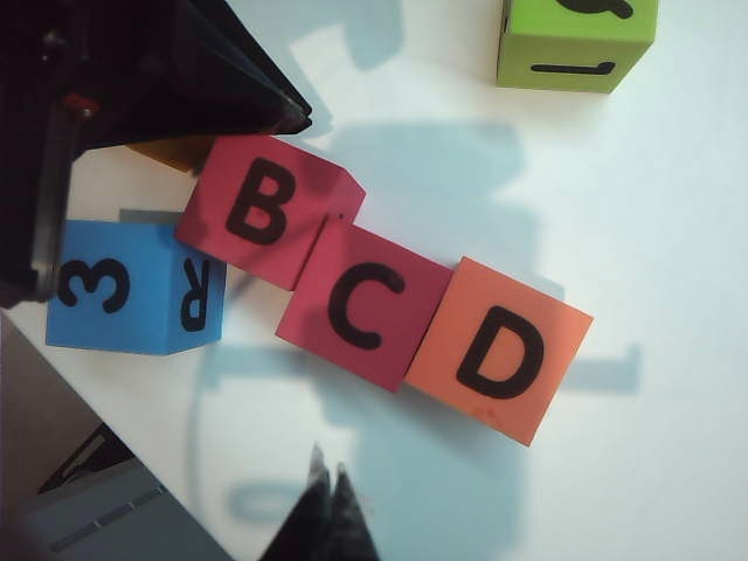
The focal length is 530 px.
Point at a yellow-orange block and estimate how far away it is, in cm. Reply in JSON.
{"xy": [499, 345], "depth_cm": 18.8}
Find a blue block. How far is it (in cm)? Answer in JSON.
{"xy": [142, 292], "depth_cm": 20.3}
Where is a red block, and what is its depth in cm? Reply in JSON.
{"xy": [263, 199], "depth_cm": 19.9}
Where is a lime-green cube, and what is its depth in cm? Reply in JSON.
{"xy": [580, 46], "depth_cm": 19.3}
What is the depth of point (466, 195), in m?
0.240
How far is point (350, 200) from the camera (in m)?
0.218
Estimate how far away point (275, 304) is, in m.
0.249
